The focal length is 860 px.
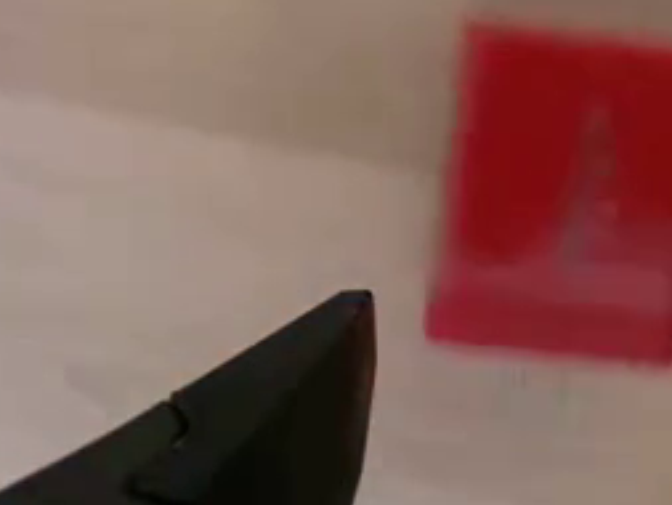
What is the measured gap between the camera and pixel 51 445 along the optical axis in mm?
199

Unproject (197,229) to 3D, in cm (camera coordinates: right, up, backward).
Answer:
(-2.6, 0.5, -17.7)

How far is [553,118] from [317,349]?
0.064 meters

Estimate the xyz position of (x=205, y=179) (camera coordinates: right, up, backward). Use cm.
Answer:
(-2.4, 1.4, -17.4)

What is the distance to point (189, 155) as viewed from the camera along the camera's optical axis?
0.173 metres

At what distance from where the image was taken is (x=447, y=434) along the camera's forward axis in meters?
0.185

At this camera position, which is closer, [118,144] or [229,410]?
[229,410]

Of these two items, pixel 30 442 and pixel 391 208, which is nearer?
pixel 391 208

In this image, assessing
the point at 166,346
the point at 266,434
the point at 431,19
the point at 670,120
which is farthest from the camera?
the point at 166,346

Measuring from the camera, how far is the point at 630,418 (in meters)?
0.178

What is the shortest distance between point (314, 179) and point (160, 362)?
51mm

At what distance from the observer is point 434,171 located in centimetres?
16.6

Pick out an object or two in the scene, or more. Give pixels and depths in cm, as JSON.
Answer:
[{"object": "red block", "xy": [580, 192], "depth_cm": 13.6}]

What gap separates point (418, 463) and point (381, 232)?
2.06 inches

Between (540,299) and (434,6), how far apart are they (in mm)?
57

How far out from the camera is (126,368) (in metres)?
0.190

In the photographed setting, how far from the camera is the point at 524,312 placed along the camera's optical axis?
14.5 cm

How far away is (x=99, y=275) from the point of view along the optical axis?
0.184 meters
